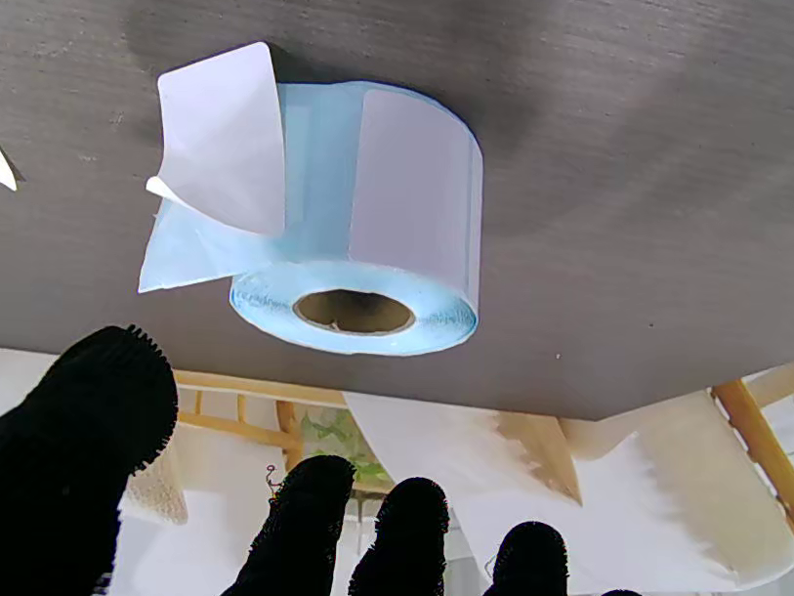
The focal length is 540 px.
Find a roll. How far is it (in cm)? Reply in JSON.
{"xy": [355, 277], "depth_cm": 15.8}
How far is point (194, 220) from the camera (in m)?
0.175
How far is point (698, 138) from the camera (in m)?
0.177
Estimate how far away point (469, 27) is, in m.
0.147
